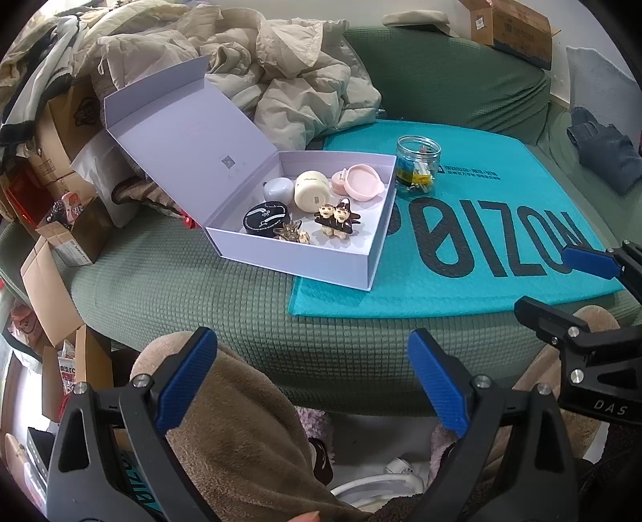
Prompt: Can you estimate how wide the cream jar at (311,185) actually is? I need it in centimeters.
Response: 5.3cm

Prompt: what's the real distance the cream jar at (311,185) to the lilac box at (188,136)
I need it in centimeters.
Response: 21.7cm

Prompt: For this image, determine the depth of the teal padded mailer at (478,243). I need it in centimeters.
Response: 31.4cm

